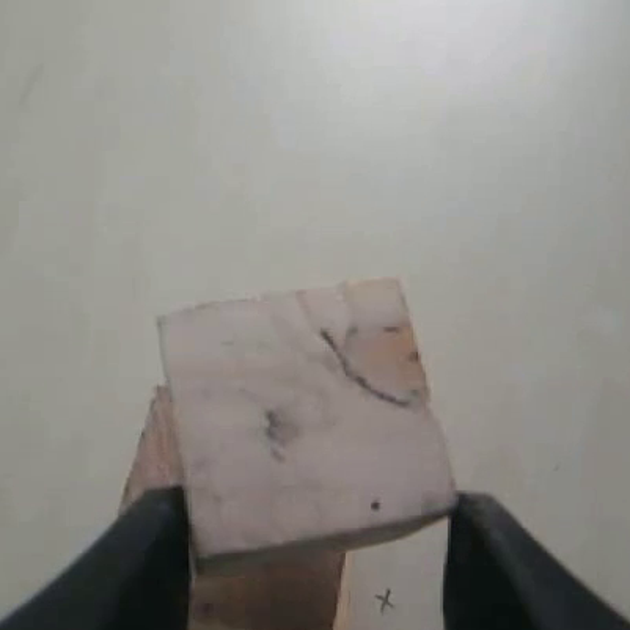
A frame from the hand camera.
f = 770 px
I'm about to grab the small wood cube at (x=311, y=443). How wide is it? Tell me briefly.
About 38 millimetres, judging by the image.
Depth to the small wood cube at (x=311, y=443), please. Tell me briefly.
Somewhere near 113 millimetres.
